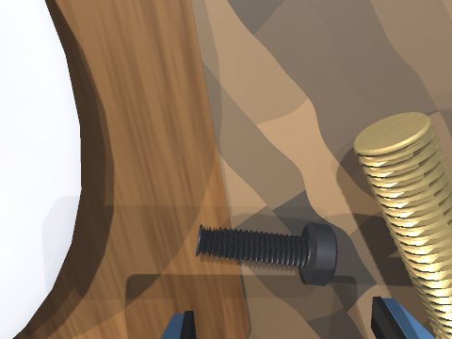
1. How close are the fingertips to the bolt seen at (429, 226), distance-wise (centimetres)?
approximately 5 cm
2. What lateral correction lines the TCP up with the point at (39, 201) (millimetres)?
63 mm left
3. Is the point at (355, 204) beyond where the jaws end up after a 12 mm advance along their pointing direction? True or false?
true
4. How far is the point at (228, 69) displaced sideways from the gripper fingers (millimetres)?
14 mm left
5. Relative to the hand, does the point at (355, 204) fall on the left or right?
right
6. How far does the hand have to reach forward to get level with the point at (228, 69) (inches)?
approximately 1 in
